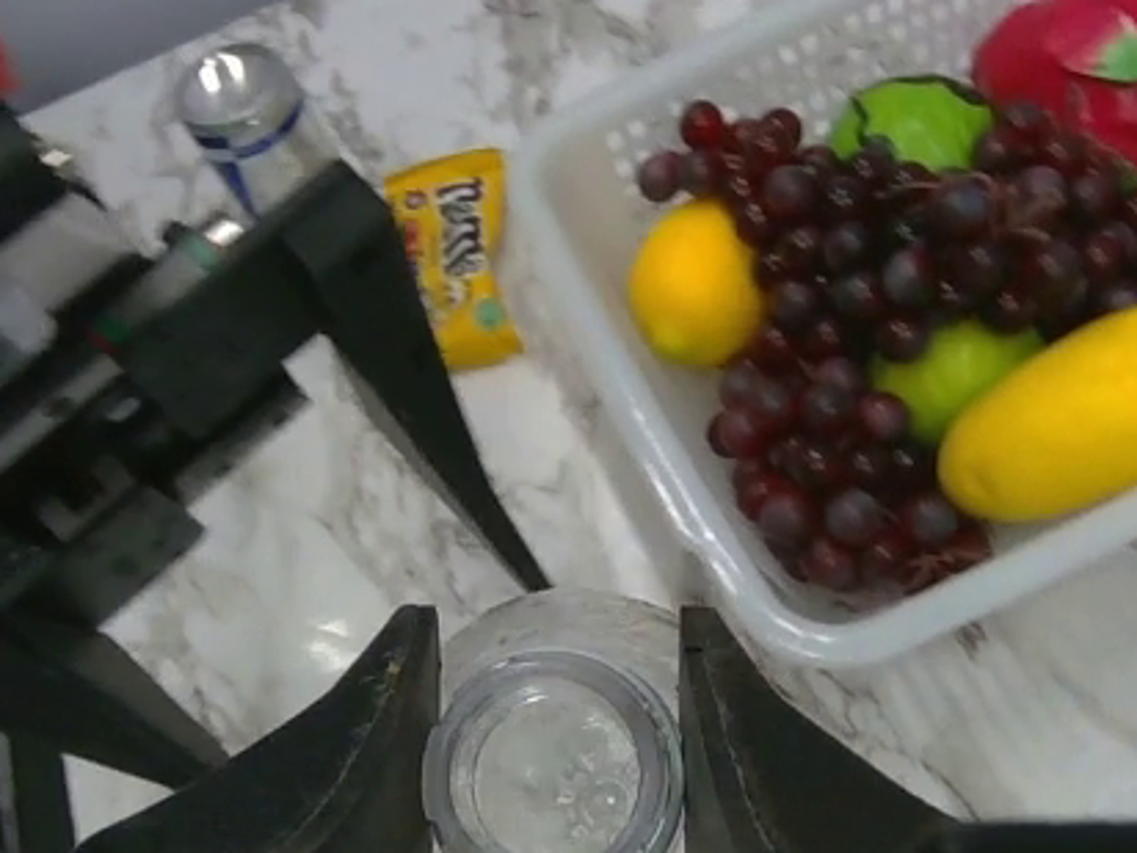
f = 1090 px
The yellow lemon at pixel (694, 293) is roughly 5 centimetres across.
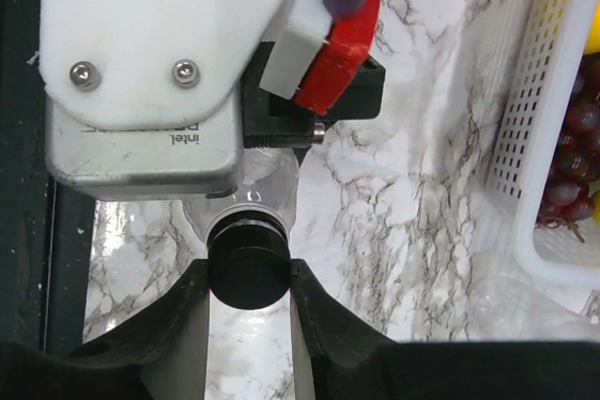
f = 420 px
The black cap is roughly 3 centimetres across.
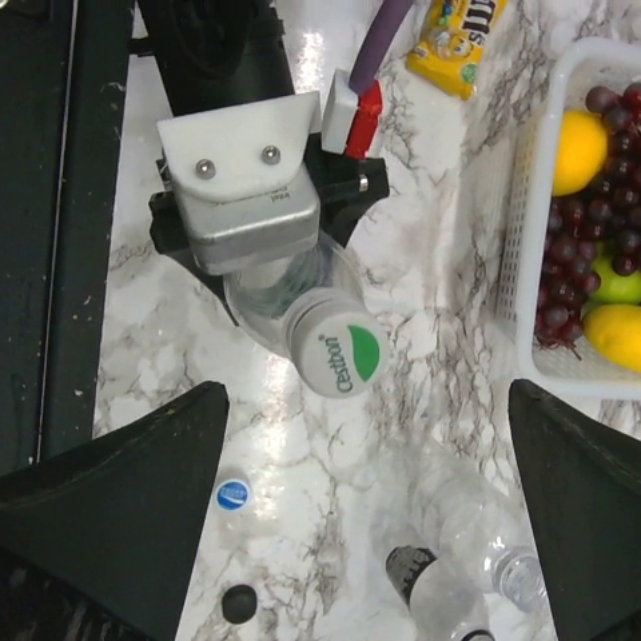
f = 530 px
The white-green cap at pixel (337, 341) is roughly 3 centimetres across.
